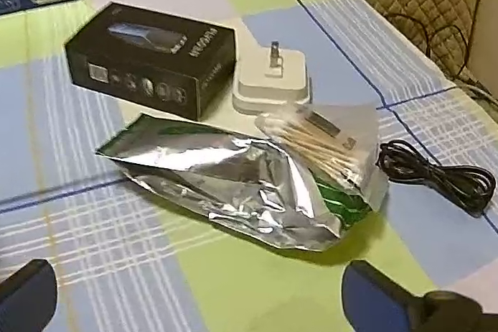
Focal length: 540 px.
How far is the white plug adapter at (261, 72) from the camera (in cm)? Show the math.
Real size ≈ 6.1 cm
Edge pixels: (234, 71), (308, 75)
Size in pixels = √((308 − 234)² + (75 − 71)²) = 74 px
Depth = focal length × real size / size in pixels = 540 × 6.1 / 74 = 44.5 cm
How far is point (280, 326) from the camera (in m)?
0.302
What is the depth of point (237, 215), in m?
0.345
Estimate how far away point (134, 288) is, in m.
0.323
